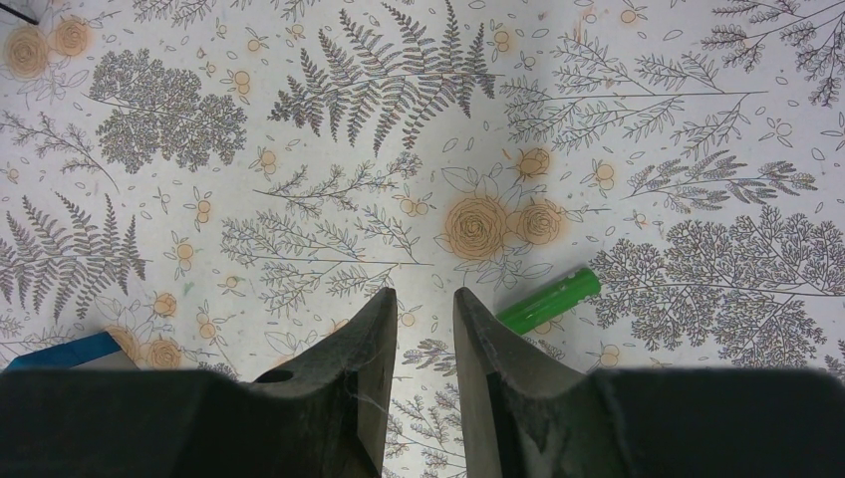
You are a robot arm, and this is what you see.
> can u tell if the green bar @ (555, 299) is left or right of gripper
Right
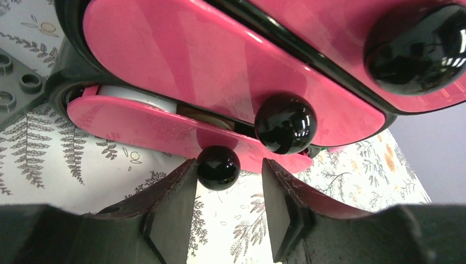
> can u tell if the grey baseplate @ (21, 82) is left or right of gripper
Left
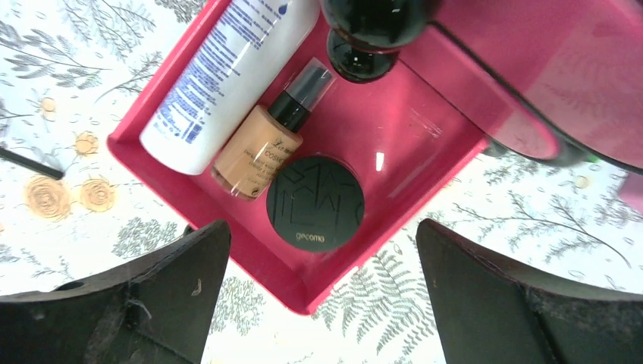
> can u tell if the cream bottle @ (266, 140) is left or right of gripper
Left
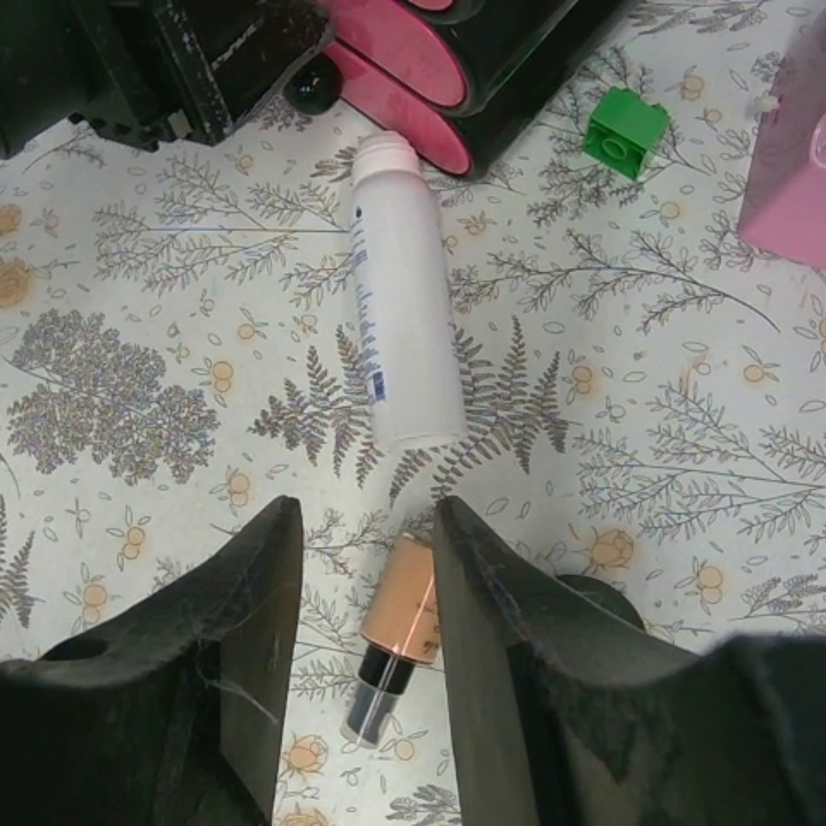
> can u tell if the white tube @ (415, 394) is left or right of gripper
Right
